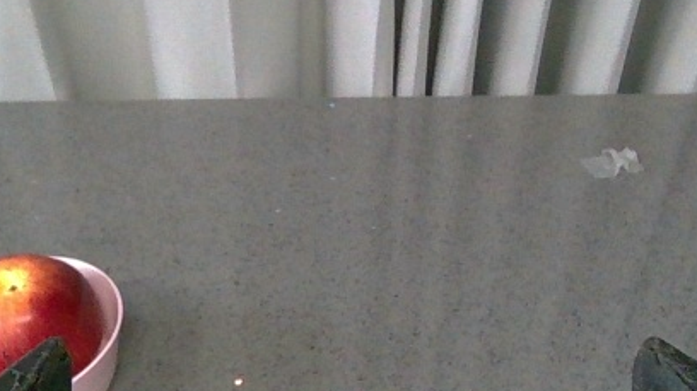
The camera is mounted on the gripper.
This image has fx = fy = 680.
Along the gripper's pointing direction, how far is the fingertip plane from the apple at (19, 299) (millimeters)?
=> 195 millimeters
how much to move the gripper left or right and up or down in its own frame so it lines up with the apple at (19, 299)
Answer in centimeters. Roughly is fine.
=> left by 15 centimeters, down by 14 centimeters
